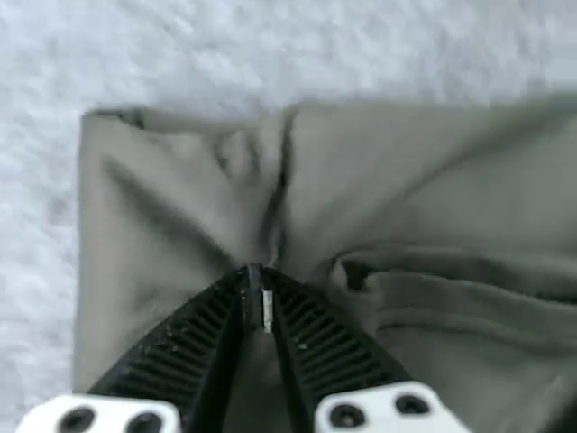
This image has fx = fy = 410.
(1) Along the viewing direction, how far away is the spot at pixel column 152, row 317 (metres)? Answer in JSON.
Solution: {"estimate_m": 0.127}
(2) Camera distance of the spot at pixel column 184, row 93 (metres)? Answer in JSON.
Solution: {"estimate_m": 0.127}
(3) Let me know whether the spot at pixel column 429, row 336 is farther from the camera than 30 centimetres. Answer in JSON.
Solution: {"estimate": false}
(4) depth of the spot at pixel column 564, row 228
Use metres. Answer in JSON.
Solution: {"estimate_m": 0.138}
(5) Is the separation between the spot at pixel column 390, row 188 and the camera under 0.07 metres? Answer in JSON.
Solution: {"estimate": false}
